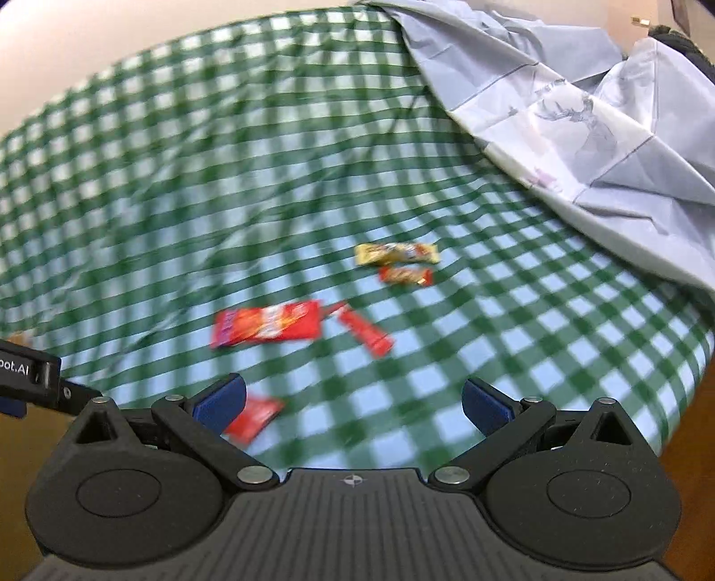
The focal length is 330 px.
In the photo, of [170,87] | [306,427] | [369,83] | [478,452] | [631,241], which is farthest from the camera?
[369,83]

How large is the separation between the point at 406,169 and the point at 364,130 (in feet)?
0.366

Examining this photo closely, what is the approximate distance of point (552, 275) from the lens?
41.2 centimetres

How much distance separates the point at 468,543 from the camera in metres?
0.038

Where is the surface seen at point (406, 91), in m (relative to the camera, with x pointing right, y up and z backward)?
(0.105, 0.423, -0.588)

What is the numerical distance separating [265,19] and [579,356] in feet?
2.482

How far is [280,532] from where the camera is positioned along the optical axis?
41 millimetres

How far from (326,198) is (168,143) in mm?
310

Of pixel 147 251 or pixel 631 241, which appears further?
pixel 147 251

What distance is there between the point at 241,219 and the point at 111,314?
0.899ft

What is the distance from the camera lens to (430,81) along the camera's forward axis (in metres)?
0.574

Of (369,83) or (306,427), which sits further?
(369,83)

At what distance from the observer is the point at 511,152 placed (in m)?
0.560

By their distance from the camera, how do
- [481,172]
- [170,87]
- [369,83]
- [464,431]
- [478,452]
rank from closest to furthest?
1. [478,452]
2. [464,431]
3. [170,87]
4. [369,83]
5. [481,172]

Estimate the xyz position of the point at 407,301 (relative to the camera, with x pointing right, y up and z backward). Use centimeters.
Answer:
(6.5, -0.4, -41.2)

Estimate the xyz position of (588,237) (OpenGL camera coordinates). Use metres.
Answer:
(0.399, 0.103, -0.465)

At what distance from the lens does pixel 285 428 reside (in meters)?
0.293

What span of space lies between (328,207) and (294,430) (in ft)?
1.261

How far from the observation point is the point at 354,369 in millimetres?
342

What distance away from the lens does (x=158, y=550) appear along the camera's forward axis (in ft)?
0.103

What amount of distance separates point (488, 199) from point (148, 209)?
598 mm

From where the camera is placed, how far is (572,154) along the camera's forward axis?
560 mm

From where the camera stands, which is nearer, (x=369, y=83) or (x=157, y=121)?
(x=157, y=121)
